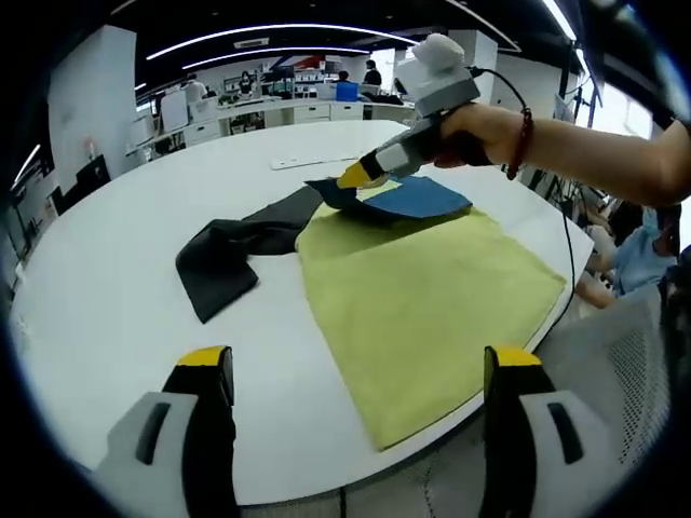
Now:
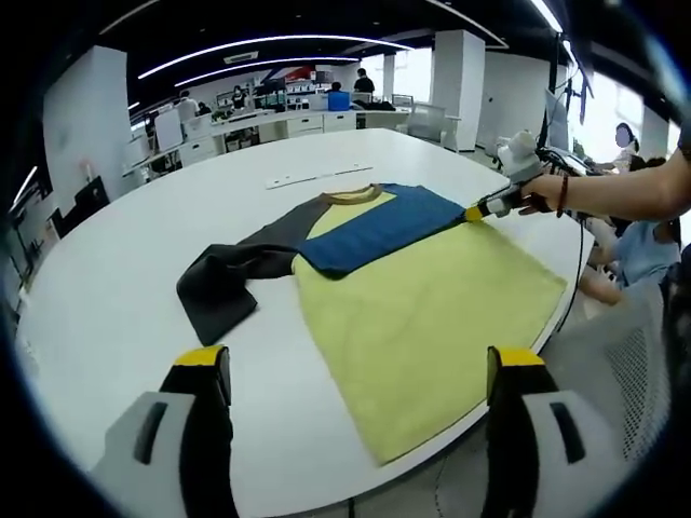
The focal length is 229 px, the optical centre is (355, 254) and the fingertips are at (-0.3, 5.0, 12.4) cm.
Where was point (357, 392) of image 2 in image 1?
[357, 373]
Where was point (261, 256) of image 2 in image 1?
[264, 233]
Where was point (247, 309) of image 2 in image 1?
[247, 284]
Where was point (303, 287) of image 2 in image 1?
[306, 265]
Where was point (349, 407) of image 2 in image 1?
[349, 388]
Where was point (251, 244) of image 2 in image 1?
[255, 220]
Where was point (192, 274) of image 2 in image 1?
[194, 246]
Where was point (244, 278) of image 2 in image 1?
[246, 253]
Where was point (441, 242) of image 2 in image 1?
[442, 232]
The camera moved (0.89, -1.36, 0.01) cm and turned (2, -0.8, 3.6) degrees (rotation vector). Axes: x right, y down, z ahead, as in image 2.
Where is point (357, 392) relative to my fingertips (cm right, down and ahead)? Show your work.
Match in image 1: (357, 373)
Lens distortion: large, but it mostly cancels out here
Corrected for the turn = (357, 373) rotated by (-2, 0.8, -3.6) degrees = (368, 383)
Parallax in x = 368 − 357 = 11 px
Pixels from centre = 368 − 355 = 13 px
Depth = (focal length × move right − pixels from centre × move ahead) / parallax = (229 × 0.89 − 13 × 0.01) / 11 = (203.81 − 0.13) / 11 = 203.68 / 11 = 18.5 cm
Right of the camera ≈ 0.2 cm
Down from the camera ≈ 12.8 cm
Offset = (right, down, depth) − fingertips = (0.2, 12.8, 18.5) − (-0.3, 5.0, 12.4) = (0.5, 7.8, 6.1) cm
If I closed now, would that point be between the fingertips? no
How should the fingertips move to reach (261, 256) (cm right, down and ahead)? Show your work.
Match in image 1: (264, 233)
Lens distortion: small
Corrected for the turn = (264, 233) rotated by (-2, 0.8, -3.6) degrees = (267, 247)
Parallax in y = 247 − 256 = -9 px, too small to triangulate
Estimated depth ≈ 30.3 cm
Right of the camera ≈ -13.2 cm
Down from the camera ≈ 0.2 cm
Offset = (right, down, depth) − fingertips = (-13.2, 0.2, 30.3) − (-0.3, 5.0, 12.4) = (-12.9, -4.8, 17.9) cm
If I closed now, would that point be between the fingertips? no
